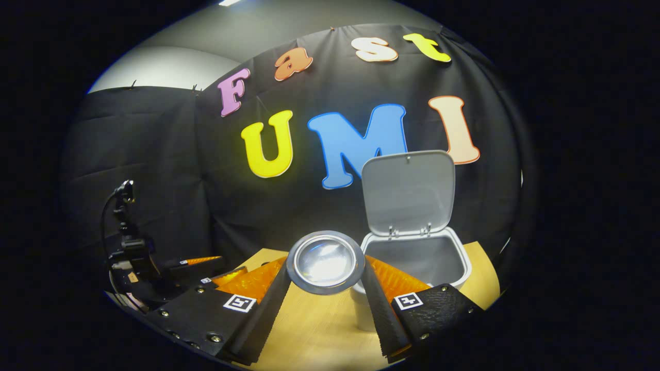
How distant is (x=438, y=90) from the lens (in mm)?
429

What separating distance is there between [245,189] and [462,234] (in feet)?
3.26

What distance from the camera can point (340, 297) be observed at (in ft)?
1.41

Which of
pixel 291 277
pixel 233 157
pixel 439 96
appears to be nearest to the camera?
pixel 291 277

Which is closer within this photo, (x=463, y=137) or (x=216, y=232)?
(x=463, y=137)

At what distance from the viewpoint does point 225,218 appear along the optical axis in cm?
68.2

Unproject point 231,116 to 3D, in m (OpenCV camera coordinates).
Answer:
(-0.449, -0.385, 0.597)

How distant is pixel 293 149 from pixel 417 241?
1.759 ft

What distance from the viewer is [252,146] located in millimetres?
607

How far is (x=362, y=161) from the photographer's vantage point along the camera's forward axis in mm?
563

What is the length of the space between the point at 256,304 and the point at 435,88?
2.589ft

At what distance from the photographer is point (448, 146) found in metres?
0.48

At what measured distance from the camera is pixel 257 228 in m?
0.69

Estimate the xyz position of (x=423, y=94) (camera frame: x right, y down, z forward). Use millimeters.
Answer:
(358, -409, 451)

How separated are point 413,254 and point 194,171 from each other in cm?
98.3

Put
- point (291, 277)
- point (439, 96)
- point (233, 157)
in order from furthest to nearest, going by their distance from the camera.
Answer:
1. point (233, 157)
2. point (439, 96)
3. point (291, 277)

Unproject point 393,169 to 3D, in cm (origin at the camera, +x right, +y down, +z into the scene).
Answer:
(11.9, -4.3, 29.0)

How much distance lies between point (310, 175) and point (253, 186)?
0.26 m

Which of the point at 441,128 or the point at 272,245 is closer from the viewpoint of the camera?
the point at 441,128

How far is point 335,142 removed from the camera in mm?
568

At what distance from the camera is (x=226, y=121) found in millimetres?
600

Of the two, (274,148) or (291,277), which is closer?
(291,277)

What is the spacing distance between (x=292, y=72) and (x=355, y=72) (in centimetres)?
26.7
